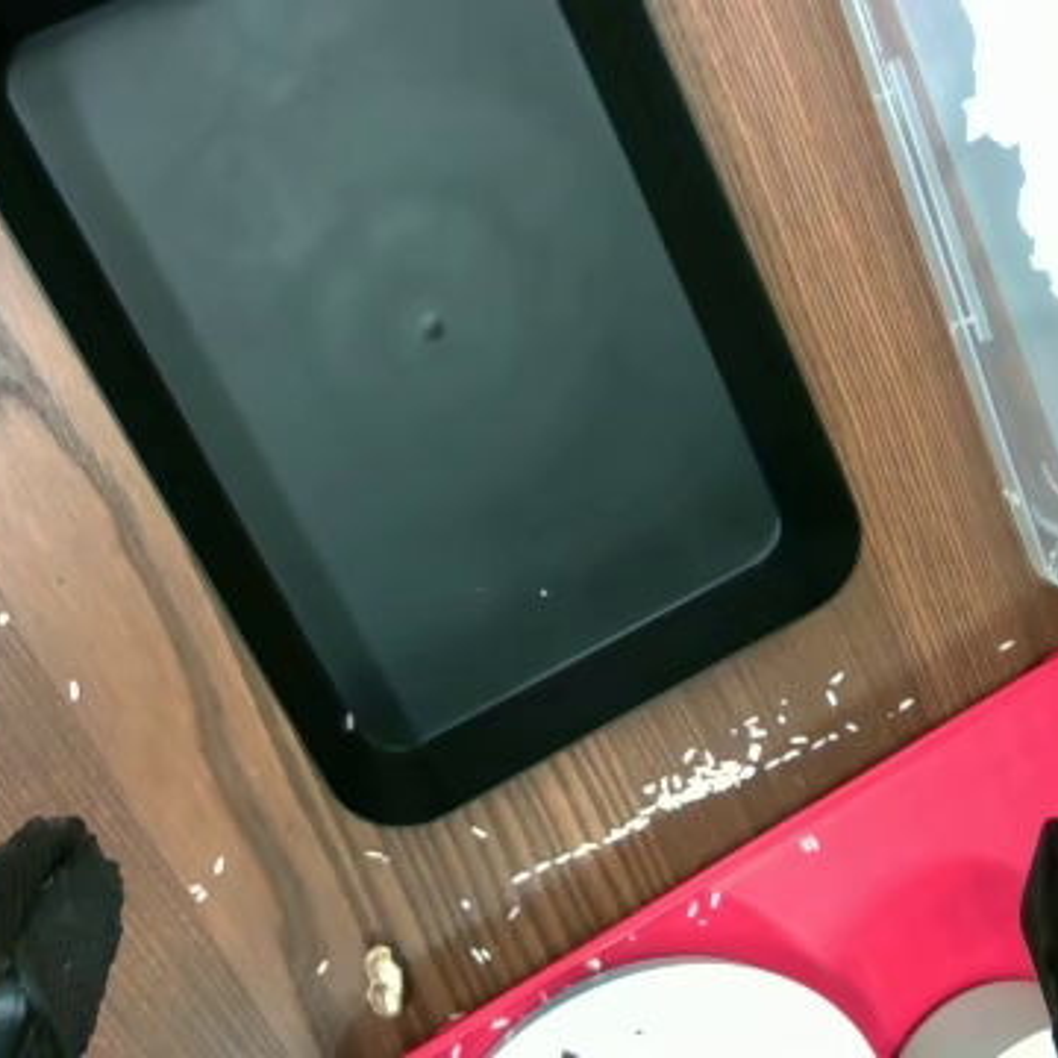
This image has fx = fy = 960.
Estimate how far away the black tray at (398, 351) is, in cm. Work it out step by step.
True span ≈ 20.7 cm
Edge pixels: (129, 434), (689, 124)
Apparent span = √((689 - 129)² + (434 - 124)²) = 640 px
Distance from the camera = focal length × true span / apparent span = 960 × 20.7 / 640 = 31.1 cm
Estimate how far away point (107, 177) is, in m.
0.286
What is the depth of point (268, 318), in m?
0.300
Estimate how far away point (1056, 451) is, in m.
0.362
